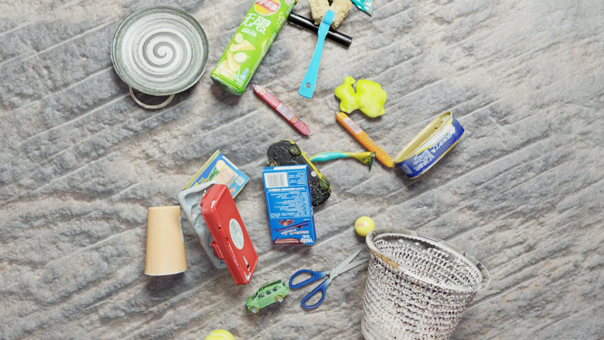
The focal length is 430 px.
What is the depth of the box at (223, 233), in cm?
79.1
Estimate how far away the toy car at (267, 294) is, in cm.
85.4
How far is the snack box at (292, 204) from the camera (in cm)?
83.0
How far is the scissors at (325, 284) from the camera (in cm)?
87.9
